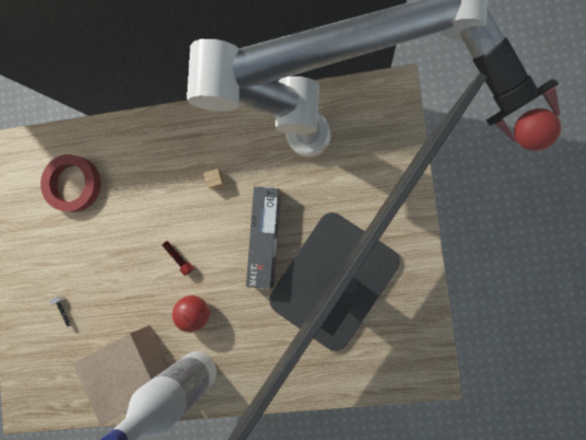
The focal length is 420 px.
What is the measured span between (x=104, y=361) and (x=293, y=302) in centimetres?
35.5

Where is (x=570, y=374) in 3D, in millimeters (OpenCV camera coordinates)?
(946, 528, 1421)

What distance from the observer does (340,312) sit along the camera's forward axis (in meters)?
0.517

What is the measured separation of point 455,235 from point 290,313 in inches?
36.06

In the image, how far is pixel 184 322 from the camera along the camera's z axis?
769 millimetres

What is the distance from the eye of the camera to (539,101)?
147.2 centimetres

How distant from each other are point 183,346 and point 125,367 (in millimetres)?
110

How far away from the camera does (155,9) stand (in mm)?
805

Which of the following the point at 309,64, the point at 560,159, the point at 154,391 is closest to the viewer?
the point at 309,64

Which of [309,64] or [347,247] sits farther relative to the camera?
[347,247]

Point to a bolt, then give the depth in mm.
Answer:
[177,258], 821 mm

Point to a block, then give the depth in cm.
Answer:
(214, 178), 80.7 cm

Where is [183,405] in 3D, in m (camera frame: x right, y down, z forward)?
(-0.169, 0.286, 0.659)

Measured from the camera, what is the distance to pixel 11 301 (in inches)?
34.83

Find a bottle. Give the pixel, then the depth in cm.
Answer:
[161,403], 61.9 cm

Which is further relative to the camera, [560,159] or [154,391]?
[560,159]

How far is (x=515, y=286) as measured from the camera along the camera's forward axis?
1457 mm

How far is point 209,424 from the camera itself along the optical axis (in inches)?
62.34

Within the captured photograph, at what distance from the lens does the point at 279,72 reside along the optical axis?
1.762 ft

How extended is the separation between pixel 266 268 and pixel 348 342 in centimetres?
20.3
